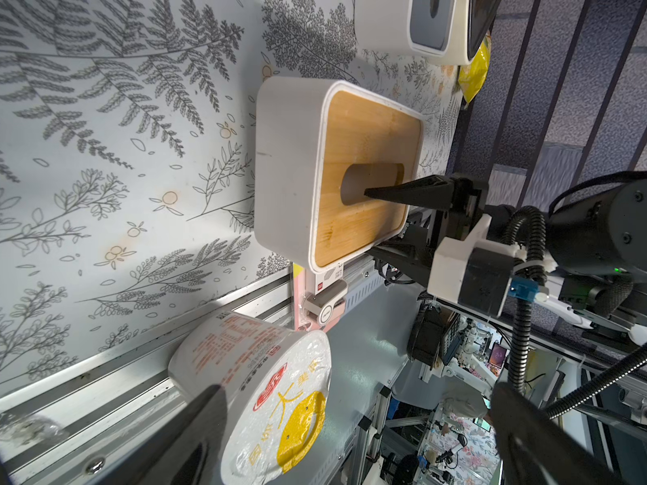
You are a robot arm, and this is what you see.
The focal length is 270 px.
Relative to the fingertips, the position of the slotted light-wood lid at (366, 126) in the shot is higher.
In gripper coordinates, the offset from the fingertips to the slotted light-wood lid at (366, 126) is 1 centimeter right, 7 centimeters up and 15 centimeters forward.
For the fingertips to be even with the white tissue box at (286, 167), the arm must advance 12 centimeters.
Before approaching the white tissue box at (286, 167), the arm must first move 4 centimeters left and 5 centimeters up.
